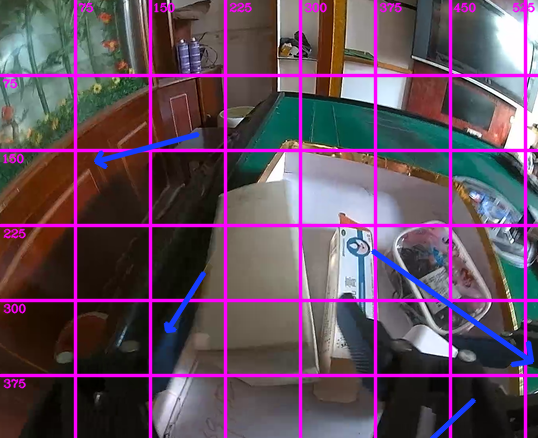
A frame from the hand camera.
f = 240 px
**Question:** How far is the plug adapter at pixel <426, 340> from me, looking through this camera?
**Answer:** 96 mm.

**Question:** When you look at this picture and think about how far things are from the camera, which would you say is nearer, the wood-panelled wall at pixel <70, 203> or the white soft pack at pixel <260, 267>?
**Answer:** The white soft pack.

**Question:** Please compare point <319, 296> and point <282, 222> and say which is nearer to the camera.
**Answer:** Point <282, 222>.

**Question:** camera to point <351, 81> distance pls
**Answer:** 1321 mm.

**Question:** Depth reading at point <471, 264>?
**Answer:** 145 mm.

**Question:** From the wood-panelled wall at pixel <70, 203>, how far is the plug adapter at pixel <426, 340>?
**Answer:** 910 mm.

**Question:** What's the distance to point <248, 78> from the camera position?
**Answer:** 1440 mm.

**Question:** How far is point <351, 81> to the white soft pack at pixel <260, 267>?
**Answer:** 1609 mm.

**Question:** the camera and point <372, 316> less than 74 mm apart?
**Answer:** No.

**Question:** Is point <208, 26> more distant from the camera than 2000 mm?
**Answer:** No.

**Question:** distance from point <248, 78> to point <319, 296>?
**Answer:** 1627 mm.

